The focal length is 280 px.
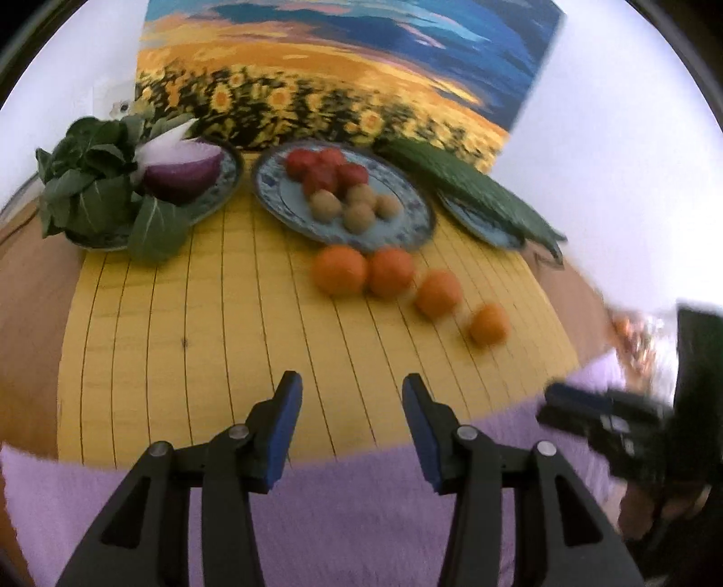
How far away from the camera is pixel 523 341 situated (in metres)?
0.22

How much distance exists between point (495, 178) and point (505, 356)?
344 mm

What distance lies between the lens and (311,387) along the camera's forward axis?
0.15 meters

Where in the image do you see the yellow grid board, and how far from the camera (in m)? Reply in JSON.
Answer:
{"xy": [203, 316], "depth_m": 0.148}

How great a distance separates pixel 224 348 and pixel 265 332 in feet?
0.09

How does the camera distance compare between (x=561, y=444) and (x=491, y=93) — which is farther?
(x=491, y=93)

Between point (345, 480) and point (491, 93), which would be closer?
point (345, 480)

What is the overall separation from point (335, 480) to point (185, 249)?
0.17 m

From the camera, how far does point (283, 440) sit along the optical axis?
0.269ft

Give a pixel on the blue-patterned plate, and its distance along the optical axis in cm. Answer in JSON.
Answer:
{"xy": [407, 226], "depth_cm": 24.4}

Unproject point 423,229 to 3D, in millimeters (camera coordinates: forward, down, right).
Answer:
(239, -71, 68)

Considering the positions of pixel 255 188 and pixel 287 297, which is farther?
pixel 255 188

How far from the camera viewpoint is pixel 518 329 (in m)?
0.23

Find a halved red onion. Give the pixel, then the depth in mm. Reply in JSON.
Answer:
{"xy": [180, 172], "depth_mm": 139}

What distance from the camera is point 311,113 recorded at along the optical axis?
0.819 feet

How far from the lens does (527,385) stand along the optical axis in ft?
0.64

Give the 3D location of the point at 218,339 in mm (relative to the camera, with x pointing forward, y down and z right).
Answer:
(144, 18, -74)

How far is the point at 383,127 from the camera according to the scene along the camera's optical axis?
283mm

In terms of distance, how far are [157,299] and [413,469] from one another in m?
0.18

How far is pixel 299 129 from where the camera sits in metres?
0.26
